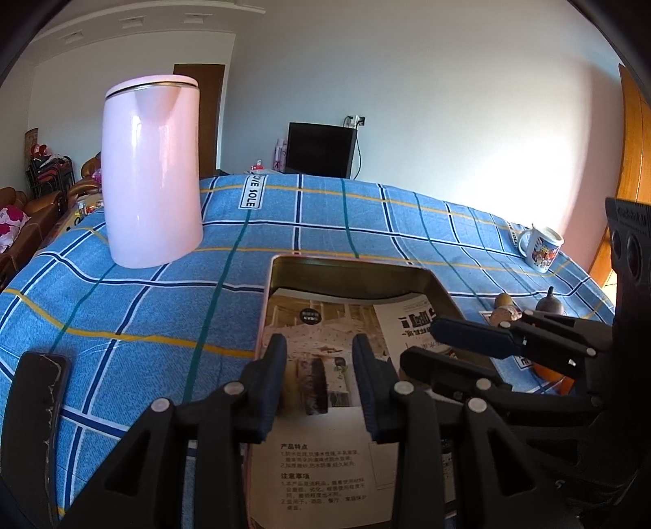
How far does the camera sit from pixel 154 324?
172 millimetres

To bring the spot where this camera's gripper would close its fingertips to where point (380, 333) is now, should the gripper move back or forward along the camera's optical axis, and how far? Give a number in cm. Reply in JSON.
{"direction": "forward", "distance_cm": 7.6}

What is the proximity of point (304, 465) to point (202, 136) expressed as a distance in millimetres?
4493

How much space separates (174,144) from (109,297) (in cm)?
17.2

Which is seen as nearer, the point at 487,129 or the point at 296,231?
the point at 296,231

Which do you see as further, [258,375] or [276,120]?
[276,120]

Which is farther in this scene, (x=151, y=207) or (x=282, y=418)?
(x=151, y=207)

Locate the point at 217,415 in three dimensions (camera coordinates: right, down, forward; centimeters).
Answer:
(-3.0, 4.1, 6.2)

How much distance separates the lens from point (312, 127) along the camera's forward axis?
1.658 m

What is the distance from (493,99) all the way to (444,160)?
1.665 ft

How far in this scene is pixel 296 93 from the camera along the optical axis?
192.1 centimetres

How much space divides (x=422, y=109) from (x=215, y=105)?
11.793ft

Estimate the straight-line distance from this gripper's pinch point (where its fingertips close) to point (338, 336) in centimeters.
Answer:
7.1

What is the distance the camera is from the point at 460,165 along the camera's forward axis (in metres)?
1.111

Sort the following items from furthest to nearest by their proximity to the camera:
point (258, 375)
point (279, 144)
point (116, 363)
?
point (279, 144)
point (116, 363)
point (258, 375)

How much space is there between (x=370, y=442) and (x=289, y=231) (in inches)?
11.55

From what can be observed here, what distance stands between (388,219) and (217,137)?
168.51 inches

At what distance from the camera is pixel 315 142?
5.523 feet

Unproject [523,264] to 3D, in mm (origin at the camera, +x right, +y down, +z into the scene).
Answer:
(476, -32, 431)

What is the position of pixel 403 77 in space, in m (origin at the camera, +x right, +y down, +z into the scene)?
(0.545, -1.287, 1.131)

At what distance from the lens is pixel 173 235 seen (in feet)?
0.815

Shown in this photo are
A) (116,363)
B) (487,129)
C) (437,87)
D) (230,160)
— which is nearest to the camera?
(116,363)

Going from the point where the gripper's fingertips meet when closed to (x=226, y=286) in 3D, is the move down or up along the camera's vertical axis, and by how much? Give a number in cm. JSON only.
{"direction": "up", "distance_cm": 2.7}

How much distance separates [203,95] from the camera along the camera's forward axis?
9.492 ft

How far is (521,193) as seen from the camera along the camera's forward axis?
89.2 cm

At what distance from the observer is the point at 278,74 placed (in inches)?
79.39

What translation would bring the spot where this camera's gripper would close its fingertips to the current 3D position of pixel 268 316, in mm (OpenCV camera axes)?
(-41, -4, 71)
